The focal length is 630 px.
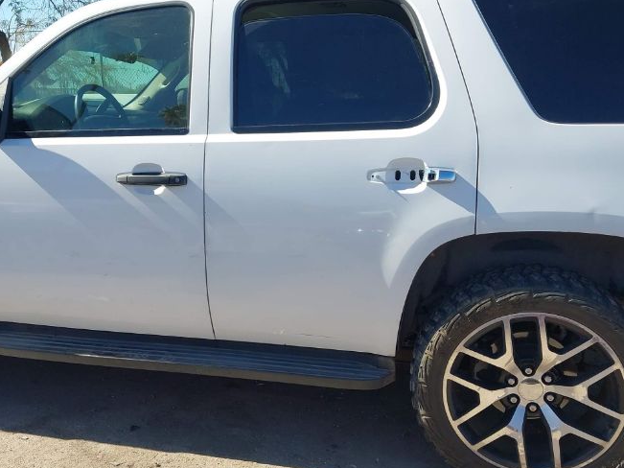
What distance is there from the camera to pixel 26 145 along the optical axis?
2.86 meters

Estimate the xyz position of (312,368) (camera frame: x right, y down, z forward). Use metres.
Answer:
(0.00, 0.59, 2.76)

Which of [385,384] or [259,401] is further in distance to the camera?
[259,401]

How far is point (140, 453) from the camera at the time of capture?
3001 millimetres

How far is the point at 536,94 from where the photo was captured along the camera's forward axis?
2473 millimetres

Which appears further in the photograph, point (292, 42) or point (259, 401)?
point (259, 401)

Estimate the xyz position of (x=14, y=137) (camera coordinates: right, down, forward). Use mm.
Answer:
(-1408, -457, 2905)

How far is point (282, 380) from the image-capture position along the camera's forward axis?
277 cm

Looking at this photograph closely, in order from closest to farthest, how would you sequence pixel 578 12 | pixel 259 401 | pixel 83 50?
pixel 578 12 → pixel 83 50 → pixel 259 401

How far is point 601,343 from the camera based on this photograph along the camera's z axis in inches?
98.8

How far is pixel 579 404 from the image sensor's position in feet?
8.97

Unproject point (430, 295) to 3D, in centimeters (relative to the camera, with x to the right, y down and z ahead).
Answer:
(52, 27, 280)

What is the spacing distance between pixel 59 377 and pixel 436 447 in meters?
2.31

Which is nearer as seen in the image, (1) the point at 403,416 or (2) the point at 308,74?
(2) the point at 308,74

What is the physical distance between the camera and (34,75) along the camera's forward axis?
2.96 meters

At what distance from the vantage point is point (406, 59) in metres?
2.62

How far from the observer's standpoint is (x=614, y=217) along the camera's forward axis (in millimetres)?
2365

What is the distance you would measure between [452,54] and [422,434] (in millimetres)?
1873

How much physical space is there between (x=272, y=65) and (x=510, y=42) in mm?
980

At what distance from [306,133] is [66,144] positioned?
1.11 meters

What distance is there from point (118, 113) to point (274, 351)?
1326 mm

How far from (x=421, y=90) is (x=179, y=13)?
1.16 metres

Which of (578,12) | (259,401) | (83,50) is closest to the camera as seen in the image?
(578,12)
